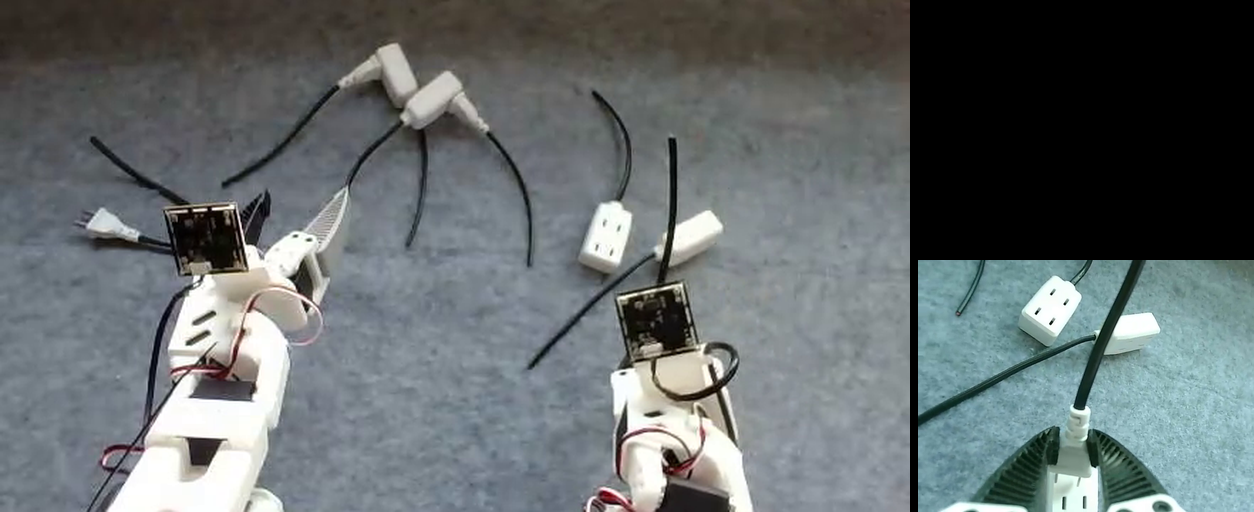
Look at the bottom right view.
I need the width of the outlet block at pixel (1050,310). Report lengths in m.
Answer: 0.028 meters
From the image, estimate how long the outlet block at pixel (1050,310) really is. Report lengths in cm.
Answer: 5.0 centimeters
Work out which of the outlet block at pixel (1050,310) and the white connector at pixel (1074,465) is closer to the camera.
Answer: the white connector
